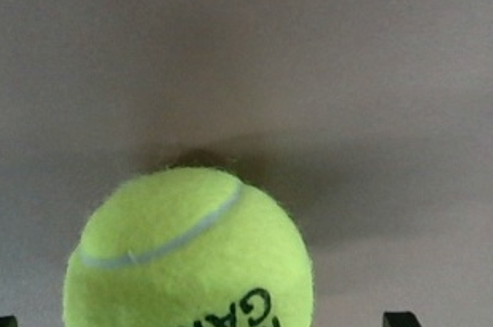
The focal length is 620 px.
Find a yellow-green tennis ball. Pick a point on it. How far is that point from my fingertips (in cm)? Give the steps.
Where the fingertips would meet: at (201, 324), depth ≈ 16.4 cm
Yellow-green tennis ball: at (186, 305), depth ≈ 13.4 cm
Ahead = object depth − fingertip depth = 13.4 − 16.4 = -3.0 cm
Right of the fingertips ≈ -0.1 cm
Down from the fingertips ≈ -1.5 cm
Total distance = √(ahead² + right² + down²) = √((-3.0)² + (-0.1)² + (-1.5)²) = 3.4 cm
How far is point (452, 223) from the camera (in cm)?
19.1
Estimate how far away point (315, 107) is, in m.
0.172
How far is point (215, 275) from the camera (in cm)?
13.7
